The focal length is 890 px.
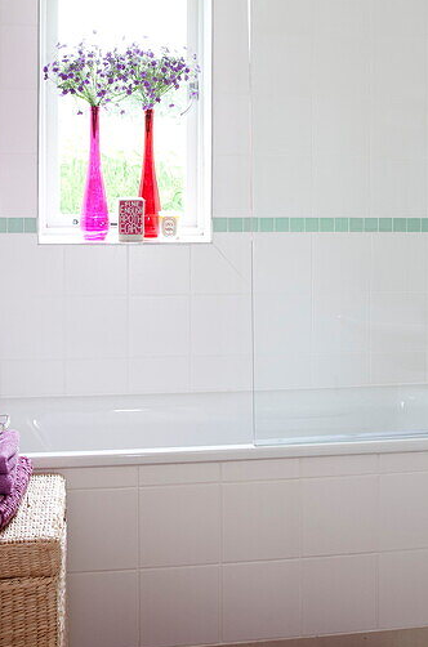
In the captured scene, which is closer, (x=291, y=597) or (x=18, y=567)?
(x=18, y=567)

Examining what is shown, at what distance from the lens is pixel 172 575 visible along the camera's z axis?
2276 mm

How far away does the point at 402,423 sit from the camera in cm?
237

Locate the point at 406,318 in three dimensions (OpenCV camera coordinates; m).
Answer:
(0.51, -0.01, 2.37)

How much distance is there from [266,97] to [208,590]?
1.26 metres

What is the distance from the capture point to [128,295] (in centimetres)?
313

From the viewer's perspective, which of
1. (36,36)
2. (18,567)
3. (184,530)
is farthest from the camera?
(36,36)

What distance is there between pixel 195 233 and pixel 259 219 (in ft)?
3.41

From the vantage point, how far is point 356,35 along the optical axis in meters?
2.27

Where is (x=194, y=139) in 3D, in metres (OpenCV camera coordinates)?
(-0.07, -0.69, 3.32)

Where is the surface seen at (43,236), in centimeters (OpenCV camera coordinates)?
(-60, -31, 319)

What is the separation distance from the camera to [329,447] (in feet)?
7.56

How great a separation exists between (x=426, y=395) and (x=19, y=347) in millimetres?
1420

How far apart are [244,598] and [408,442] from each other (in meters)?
0.57

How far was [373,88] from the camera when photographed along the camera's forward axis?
2.29 meters

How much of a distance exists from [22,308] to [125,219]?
46 cm

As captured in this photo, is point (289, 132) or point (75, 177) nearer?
point (289, 132)

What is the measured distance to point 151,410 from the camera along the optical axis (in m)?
3.13

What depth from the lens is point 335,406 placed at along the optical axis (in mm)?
2354

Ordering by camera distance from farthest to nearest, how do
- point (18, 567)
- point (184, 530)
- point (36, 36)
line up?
point (36, 36), point (184, 530), point (18, 567)

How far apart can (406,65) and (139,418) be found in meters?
1.50

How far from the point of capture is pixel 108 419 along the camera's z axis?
3097mm

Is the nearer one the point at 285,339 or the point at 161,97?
the point at 285,339
